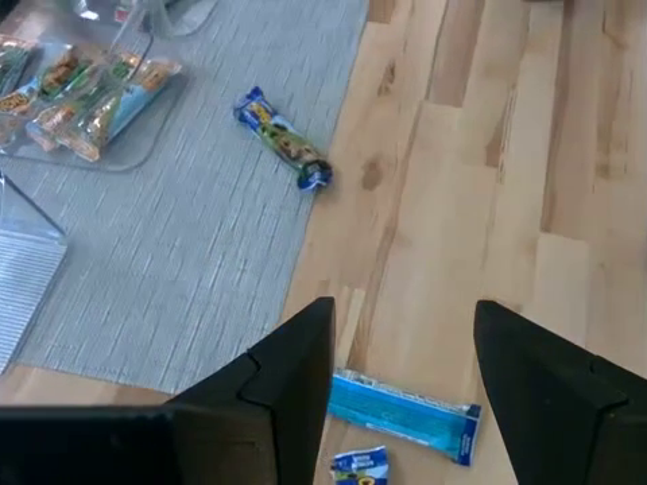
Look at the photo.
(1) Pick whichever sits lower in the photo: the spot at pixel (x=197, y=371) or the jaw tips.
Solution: The spot at pixel (x=197, y=371).
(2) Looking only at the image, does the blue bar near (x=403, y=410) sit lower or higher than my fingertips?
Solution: Lower.
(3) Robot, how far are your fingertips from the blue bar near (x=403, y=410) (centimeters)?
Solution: 22.4 centimeters.
